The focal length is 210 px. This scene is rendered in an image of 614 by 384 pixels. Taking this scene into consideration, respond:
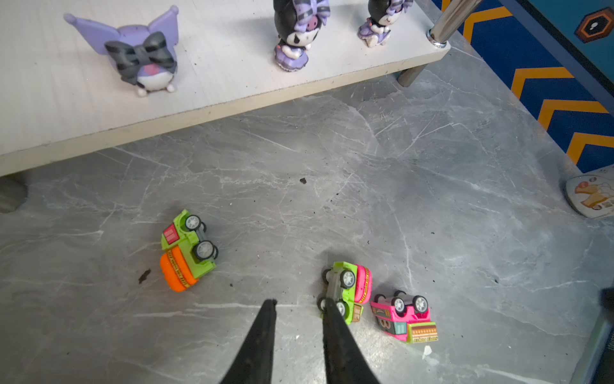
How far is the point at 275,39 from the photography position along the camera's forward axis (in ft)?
0.672

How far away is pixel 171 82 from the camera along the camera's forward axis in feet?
0.524

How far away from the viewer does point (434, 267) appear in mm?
239

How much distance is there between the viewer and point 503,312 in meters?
0.241

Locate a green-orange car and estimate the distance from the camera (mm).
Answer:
[187,249], 160 mm

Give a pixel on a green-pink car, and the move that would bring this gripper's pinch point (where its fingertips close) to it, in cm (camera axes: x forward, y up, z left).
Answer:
[348,289], offset (8.4, -2.8, -4.1)

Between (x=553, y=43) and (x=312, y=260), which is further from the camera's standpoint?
(x=553, y=43)

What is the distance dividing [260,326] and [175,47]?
19.8cm

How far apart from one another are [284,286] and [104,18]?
246mm

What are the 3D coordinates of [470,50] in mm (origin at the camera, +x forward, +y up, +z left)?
(444, 266, -355)

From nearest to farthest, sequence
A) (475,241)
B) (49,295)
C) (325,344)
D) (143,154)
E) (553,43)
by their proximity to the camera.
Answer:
(325,344) < (49,295) < (143,154) < (475,241) < (553,43)

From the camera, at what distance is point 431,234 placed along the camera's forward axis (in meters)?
0.253

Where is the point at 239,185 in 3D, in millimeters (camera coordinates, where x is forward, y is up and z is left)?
(213, 2, 59)

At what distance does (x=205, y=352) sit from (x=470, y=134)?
433 mm

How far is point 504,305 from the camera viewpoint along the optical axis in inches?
9.64

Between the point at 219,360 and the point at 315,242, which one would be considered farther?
the point at 315,242

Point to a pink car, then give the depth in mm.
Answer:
[401,316], 182 mm

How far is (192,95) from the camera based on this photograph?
0.160m

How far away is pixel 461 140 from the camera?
13.04 inches

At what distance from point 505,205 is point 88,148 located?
0.463 m
